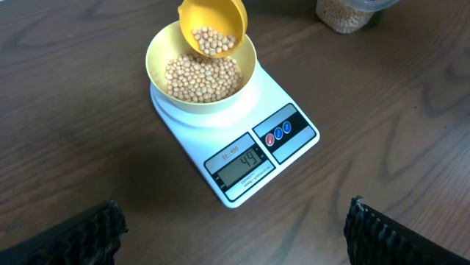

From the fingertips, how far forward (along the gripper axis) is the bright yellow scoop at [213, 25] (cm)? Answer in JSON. {"result_cm": 22.0}
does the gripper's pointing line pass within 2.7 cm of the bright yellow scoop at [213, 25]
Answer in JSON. {"result": false}
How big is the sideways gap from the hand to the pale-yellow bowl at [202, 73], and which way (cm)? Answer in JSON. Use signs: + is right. {"right_cm": -4.2}
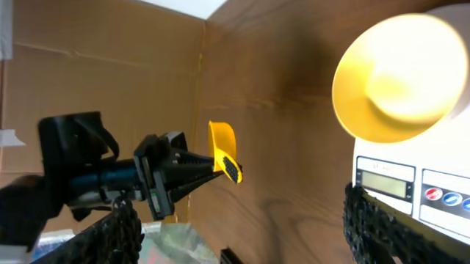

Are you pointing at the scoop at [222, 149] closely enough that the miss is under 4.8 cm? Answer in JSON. {"result": false}
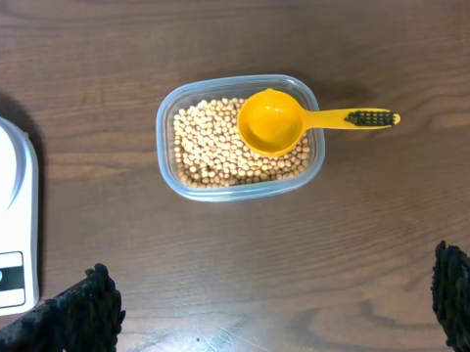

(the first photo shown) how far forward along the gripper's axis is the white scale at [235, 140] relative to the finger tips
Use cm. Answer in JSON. {"result_cm": 18.2}
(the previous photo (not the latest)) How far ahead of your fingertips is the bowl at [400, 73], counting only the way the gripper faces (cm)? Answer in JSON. {"result_cm": 18.2}
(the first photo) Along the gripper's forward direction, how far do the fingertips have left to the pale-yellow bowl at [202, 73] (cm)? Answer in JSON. {"result_cm": 21.9}
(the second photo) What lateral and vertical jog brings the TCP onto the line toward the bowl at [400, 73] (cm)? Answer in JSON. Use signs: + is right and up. {"right_cm": 17.6, "up_cm": 2.3}
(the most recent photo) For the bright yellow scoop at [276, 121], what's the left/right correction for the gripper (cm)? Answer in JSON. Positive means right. {"right_cm": 1.1}
